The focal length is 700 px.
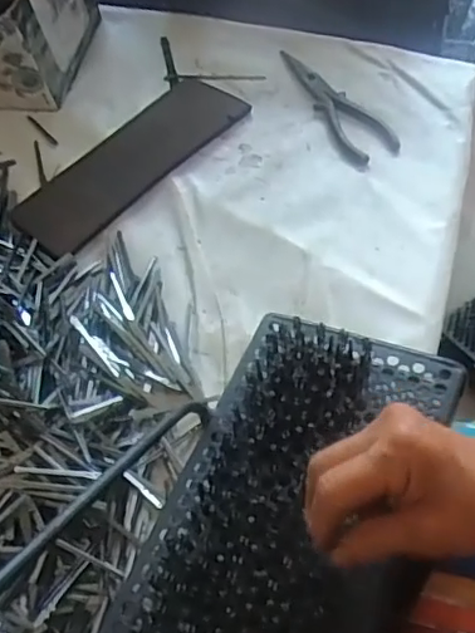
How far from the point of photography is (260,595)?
1.245ft

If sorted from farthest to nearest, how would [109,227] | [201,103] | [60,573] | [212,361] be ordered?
[201,103]
[109,227]
[212,361]
[60,573]

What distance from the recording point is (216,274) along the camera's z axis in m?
0.626

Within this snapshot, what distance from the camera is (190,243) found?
648 millimetres

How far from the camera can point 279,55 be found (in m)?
0.786

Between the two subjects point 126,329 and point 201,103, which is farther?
point 201,103

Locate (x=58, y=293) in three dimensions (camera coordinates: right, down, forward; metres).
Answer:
(-0.158, -0.020, 0.620)

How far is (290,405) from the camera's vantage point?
17.77 inches

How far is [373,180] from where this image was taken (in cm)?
66.6

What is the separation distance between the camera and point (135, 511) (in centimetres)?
50.3

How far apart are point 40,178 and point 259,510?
44.6 centimetres

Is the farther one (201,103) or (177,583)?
(201,103)

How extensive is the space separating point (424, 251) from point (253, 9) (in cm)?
43.6

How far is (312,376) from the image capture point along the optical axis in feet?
1.545

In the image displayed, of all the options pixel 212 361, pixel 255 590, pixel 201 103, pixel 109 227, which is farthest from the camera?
pixel 201 103

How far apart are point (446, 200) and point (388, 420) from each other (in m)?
0.354

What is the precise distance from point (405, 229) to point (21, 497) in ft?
1.284

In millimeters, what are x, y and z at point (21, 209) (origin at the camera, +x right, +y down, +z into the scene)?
(-210, -105, 687)

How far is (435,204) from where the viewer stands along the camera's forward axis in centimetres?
64.2

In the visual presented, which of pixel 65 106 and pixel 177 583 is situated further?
pixel 65 106

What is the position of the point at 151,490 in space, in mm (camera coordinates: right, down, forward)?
(-62, 126, 506)

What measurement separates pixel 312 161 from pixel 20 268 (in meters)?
0.295

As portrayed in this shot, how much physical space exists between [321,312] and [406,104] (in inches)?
10.66
